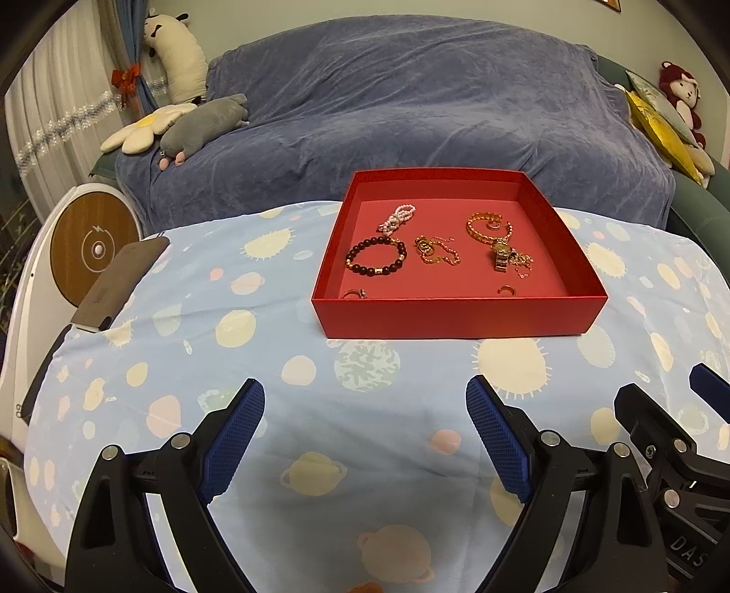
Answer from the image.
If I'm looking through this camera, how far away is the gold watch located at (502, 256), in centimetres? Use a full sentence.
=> The distance between the lens and the gold watch located at (502, 256) is 25.7 cm.
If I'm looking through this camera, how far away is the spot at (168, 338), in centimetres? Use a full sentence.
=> The distance between the lens and the spot at (168, 338) is 25.5 cm.
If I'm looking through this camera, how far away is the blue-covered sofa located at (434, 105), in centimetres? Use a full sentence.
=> The distance between the lens and the blue-covered sofa located at (434, 105) is 79.7 cm.
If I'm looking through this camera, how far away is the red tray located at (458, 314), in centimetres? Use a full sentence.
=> The distance between the lens and the red tray located at (458, 314) is 19.7 cm.
